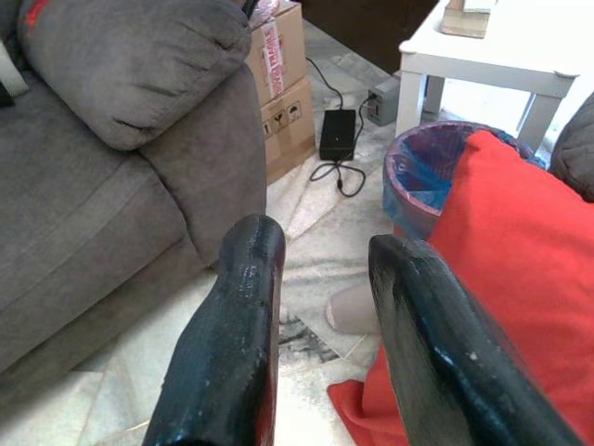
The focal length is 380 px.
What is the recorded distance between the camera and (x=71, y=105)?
56.3cm

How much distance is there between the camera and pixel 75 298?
1.927ft

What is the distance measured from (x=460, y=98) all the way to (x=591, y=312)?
3.459 feet

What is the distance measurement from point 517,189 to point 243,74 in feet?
1.471

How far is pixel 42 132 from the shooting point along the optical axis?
1.949 feet

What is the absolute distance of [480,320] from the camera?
0.204 feet

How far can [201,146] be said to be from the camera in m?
0.626

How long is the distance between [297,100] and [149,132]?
1.715 ft

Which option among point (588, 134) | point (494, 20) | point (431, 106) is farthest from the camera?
point (431, 106)

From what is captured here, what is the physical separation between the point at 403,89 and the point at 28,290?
82.5 centimetres

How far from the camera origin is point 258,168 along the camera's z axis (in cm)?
74.5

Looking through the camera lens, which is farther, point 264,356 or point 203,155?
point 203,155

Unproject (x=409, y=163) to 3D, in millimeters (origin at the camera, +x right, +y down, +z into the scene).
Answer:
(221, -112, 735)

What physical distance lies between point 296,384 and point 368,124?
2.640 feet

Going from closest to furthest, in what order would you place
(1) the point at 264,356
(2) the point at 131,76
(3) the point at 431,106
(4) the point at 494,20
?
(1) the point at 264,356
(2) the point at 131,76
(4) the point at 494,20
(3) the point at 431,106

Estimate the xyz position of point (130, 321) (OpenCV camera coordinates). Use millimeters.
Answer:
(-331, 198, 746)

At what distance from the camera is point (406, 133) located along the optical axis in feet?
2.461

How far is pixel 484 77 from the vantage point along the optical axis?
76.8 cm

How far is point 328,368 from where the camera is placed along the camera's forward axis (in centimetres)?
74.2

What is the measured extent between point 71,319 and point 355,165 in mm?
780

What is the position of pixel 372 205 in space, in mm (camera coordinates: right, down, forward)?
(198, -41, 986)

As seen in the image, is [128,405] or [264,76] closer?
[128,405]

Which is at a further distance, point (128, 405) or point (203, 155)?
point (128, 405)
